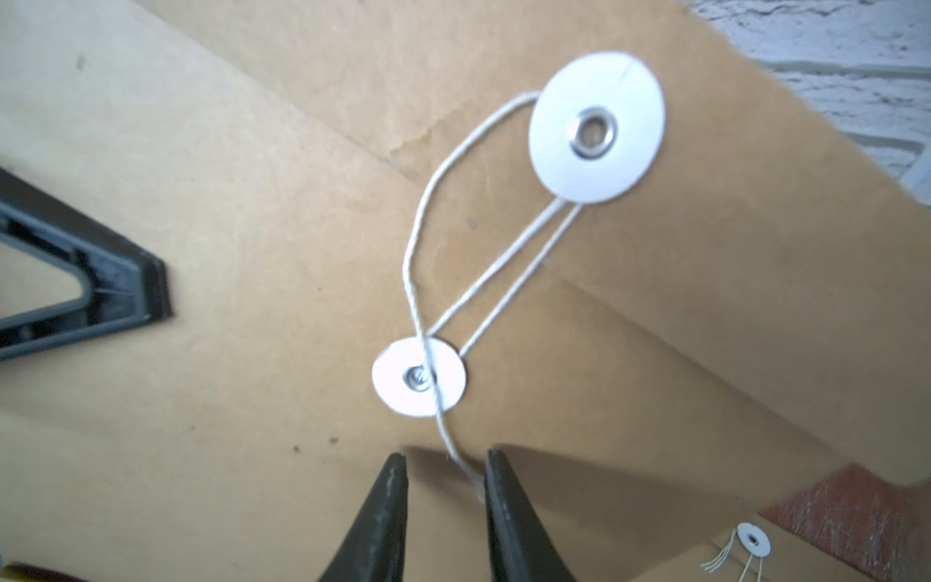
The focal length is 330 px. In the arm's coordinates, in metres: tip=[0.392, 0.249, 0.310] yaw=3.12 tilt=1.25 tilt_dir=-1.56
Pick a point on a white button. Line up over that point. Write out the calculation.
White button: at (602, 95)
Where the gripper would land: (454, 487)
Offset right in the picture ≈ 0.036 m
Offset up in the picture ≈ 0.038 m
Picture right, in the arm's axes = (cos(yaw), sin(yaw)) = (cos(3.12), sin(3.12)) = (-1.000, 0.022)
Picture up, in the arm's axes = (-sin(yaw), cos(yaw)) = (-0.022, -1.000)
Move = offset right × picture right + offset up × picture up = 0.036 × (-1.000, 0.022) + 0.038 × (-0.022, -1.000) = (-0.037, -0.037) m
Target = tip + move = (0.392, 0.249) + (-0.037, -0.037) = (0.355, 0.212) m
Distance to move = √((-0.037)² + (-0.037)²) = 0.052 m
Lined up already (within 0.02 m)? 0.052 ≥ 0.02, so no
